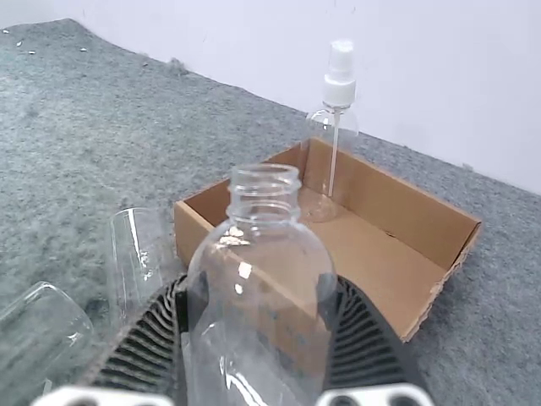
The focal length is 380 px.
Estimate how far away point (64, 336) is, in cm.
23.7
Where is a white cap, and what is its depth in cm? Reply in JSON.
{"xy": [339, 86], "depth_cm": 29.9}
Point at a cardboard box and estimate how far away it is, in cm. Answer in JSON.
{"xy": [395, 240], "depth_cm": 37.5}
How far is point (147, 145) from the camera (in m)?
0.456
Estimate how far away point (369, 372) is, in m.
0.085
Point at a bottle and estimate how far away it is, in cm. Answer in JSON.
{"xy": [262, 291], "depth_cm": 10.4}
